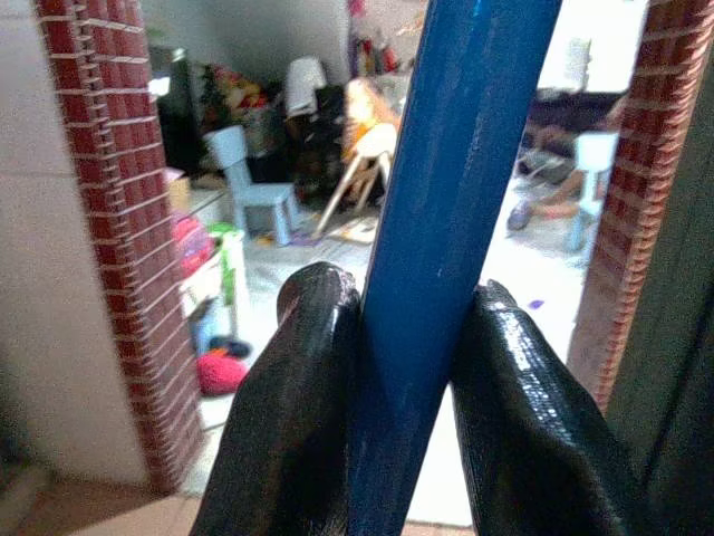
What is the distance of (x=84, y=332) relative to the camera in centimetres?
91.0

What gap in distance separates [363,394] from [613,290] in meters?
0.875

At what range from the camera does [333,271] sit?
0.282ft

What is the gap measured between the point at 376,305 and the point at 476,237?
0.021 m

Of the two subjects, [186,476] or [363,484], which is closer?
[363,484]

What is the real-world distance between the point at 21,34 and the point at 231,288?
0.798m

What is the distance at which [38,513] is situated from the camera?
994 mm

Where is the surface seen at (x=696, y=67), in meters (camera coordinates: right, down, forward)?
(0.485, -0.276, 0.653)

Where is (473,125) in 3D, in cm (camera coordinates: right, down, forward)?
(1.8, -2.1, 7.0)

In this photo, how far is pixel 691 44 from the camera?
0.656m

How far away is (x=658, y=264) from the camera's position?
0.748 m

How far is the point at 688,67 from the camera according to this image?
657 mm

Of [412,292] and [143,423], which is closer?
[412,292]

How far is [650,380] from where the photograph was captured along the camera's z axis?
0.825 m

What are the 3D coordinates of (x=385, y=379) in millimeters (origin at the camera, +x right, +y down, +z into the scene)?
(5, 22, 84)

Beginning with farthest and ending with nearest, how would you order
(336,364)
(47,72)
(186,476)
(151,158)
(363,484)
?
(186,476) → (151,158) → (47,72) → (363,484) → (336,364)

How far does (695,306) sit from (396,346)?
2.878ft

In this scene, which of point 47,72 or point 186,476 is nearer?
point 47,72

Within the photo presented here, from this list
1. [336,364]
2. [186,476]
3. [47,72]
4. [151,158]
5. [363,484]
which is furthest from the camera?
[186,476]

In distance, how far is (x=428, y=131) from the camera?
0.234ft

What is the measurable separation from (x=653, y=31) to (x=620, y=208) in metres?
0.287

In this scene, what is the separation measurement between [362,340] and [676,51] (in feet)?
2.724

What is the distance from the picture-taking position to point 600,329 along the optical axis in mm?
859
